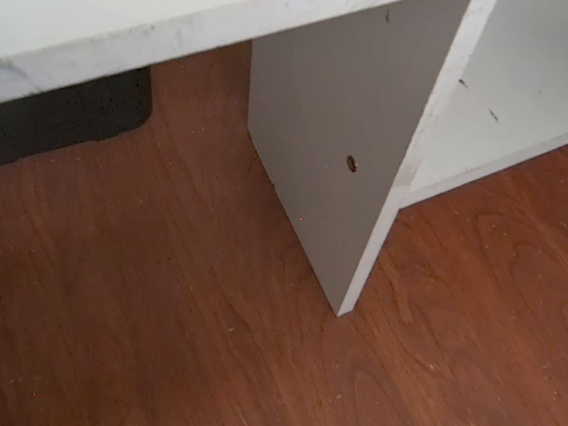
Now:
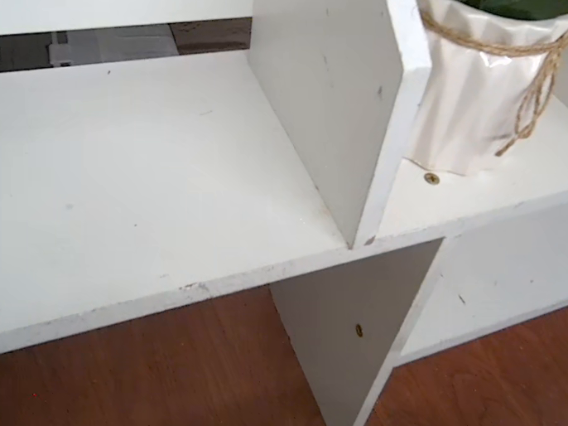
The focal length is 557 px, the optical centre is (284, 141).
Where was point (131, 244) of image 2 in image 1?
out of view
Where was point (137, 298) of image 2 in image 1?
out of view
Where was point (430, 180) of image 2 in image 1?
out of view
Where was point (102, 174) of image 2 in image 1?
out of view
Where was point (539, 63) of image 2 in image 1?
out of view
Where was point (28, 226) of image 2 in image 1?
out of view
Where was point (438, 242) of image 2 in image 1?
out of view
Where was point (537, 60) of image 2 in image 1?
out of view
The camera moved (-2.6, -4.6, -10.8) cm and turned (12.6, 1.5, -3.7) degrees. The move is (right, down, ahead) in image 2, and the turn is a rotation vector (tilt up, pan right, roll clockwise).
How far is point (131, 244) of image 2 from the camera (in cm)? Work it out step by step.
In image 1: out of view, so can't triangulate
Estimated depth ≈ 22.6 cm
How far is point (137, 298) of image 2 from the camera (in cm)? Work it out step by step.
In image 1: out of view, so can't triangulate
Estimated depth ≈ 21.0 cm
